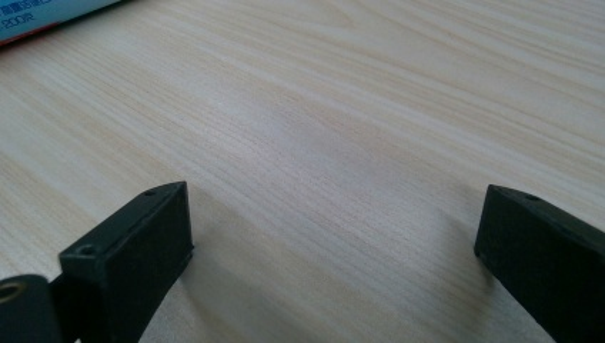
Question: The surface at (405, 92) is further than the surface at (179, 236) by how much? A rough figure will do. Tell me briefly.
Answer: Estimated 5 cm.

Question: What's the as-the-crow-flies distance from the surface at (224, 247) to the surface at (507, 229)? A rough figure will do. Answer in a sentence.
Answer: I get 8 cm.

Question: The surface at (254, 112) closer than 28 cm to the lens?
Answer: yes

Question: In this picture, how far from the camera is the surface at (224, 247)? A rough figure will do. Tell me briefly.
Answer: Depth: 10 cm.

